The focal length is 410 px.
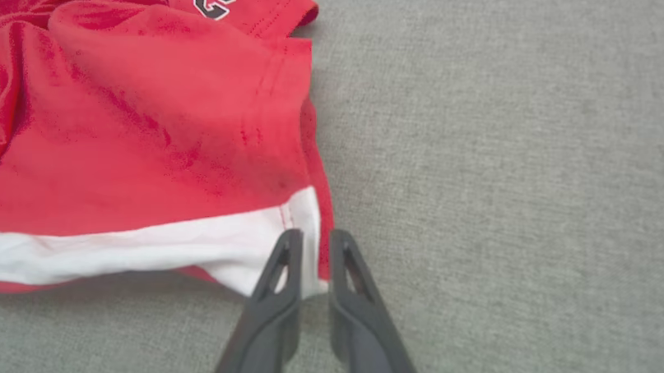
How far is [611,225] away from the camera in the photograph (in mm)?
136

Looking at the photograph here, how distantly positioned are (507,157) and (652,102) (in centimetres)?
6.4

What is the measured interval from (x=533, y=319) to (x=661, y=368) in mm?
35

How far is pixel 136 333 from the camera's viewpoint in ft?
0.47

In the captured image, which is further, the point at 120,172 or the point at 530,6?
the point at 530,6

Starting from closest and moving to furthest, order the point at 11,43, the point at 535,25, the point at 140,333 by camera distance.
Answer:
the point at 140,333, the point at 535,25, the point at 11,43

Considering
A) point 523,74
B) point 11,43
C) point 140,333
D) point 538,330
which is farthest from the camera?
point 11,43

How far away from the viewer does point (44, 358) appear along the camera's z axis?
14.2cm

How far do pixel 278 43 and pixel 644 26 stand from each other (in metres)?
0.17

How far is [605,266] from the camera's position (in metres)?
0.13

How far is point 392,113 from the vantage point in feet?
0.60

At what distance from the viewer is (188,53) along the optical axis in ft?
0.61

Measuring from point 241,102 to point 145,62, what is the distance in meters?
0.06

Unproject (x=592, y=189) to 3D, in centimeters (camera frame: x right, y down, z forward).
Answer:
(9.2, 0.1, 14.5)

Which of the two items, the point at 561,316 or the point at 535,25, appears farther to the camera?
the point at 535,25

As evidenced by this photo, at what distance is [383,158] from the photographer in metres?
0.17

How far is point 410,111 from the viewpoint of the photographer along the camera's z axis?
18.1 cm

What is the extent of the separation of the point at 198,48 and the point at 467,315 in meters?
0.16

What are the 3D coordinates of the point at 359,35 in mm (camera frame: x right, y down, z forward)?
(14, -81, 223)

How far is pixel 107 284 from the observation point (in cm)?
15.7

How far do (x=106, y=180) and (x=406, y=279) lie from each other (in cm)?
14.3

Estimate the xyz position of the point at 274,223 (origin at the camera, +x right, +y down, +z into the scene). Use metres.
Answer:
(-0.021, 0.013, 0.143)

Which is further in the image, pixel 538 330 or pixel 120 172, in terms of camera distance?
pixel 120 172
